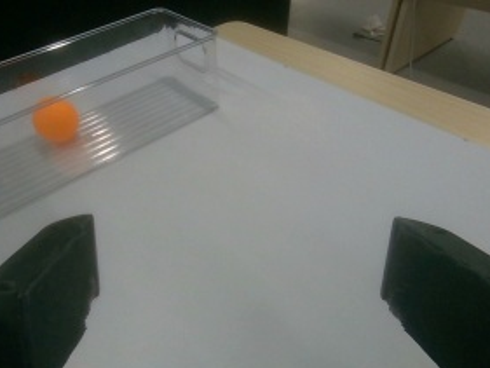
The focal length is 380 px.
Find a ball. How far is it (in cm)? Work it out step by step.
Position in the image: (53, 119)
Edge pixels: (55, 96), (55, 145)
Size in the image = 145 - 96 = 49 px
Actual size ≈ 3.8 cm
Depth = focal length · actual size / size in the image = 380 · 3.8 / 49 = 29.5 cm
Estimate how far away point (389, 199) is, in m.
0.276
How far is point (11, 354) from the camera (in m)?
0.065
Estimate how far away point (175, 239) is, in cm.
26.6
